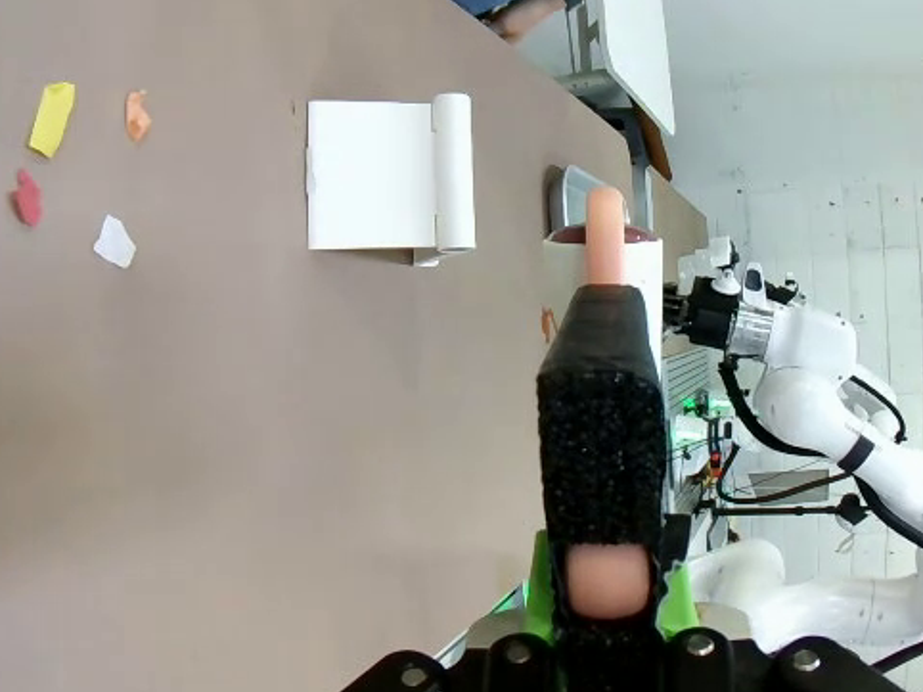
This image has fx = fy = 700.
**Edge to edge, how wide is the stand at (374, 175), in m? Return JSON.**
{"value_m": 0.112}

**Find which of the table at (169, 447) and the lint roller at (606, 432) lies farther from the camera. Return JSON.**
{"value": "table"}

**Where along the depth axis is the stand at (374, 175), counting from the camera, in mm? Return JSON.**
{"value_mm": 448}

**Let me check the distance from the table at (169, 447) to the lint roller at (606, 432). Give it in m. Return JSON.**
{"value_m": 0.314}

